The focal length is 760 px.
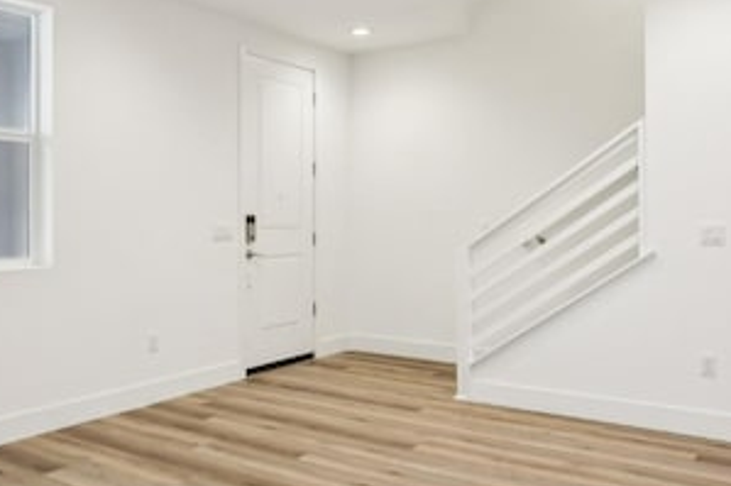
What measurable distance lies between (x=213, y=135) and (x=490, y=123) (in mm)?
2365

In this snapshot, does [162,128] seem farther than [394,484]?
Yes

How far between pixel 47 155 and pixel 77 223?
457 millimetres

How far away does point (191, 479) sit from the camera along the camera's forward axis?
3604 mm

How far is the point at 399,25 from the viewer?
20.3 ft

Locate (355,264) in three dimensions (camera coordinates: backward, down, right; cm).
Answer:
(-721, 20, -12)

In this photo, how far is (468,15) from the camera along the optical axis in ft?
20.7

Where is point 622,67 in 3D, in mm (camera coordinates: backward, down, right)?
(-5924, -1330, 1896)

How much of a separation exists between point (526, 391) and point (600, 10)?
2982mm

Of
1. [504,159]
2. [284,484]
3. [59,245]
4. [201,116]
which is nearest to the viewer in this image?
[284,484]

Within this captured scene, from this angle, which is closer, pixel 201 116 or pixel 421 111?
pixel 201 116

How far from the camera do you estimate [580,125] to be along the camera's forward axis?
6.10 metres

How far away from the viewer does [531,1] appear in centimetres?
626

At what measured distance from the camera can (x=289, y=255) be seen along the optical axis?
255 inches

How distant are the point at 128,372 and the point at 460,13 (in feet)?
12.0

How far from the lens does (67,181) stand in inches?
174

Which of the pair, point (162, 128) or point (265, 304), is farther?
point (265, 304)

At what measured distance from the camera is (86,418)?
4.53 meters

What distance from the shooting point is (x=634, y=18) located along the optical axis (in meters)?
5.87

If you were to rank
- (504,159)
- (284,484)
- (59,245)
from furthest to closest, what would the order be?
(504,159)
(59,245)
(284,484)

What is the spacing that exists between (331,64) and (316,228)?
151 centimetres

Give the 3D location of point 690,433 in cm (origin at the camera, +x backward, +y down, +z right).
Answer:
(-461, 108, 183)

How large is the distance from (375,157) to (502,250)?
184 centimetres
